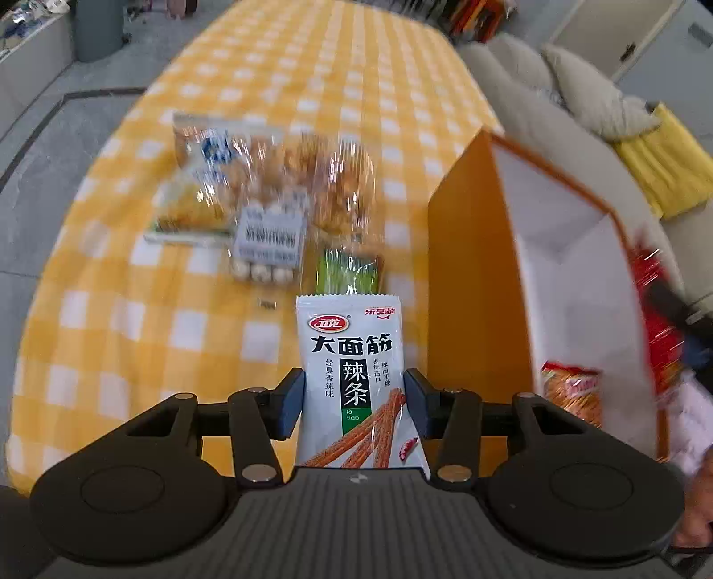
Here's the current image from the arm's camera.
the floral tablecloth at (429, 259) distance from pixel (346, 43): not found
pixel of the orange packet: (573, 392)
